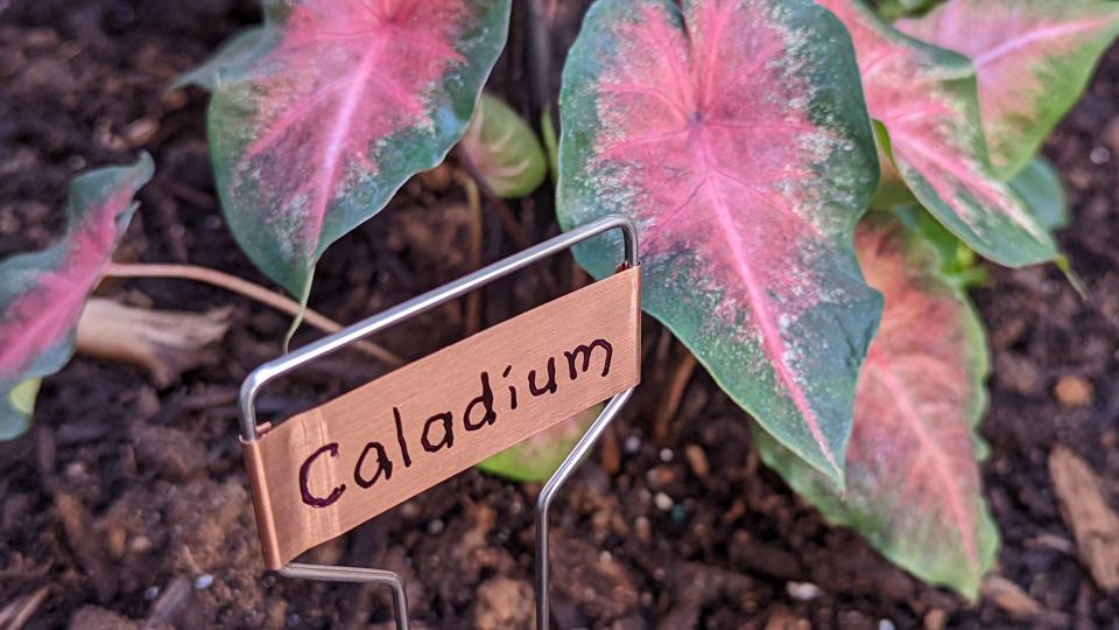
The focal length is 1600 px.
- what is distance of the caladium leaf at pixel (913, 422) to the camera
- 414 mm
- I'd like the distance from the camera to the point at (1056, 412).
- 497 mm
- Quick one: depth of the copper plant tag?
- 304 mm
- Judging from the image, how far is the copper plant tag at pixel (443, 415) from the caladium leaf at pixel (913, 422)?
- 158 mm
